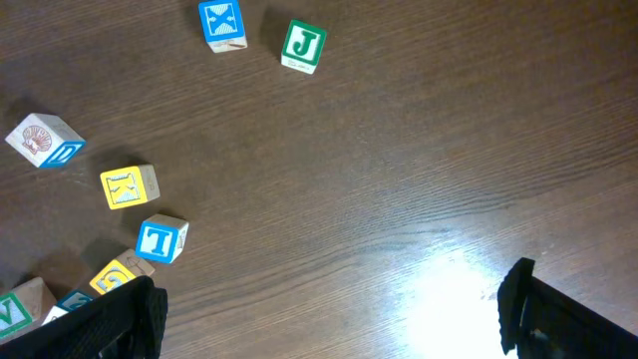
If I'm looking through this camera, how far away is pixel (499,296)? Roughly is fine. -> 94 mm
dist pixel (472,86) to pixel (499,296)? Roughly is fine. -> 274 mm
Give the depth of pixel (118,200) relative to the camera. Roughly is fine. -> 258 mm
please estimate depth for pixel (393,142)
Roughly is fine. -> 312 mm
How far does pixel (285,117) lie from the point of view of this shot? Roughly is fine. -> 298 mm
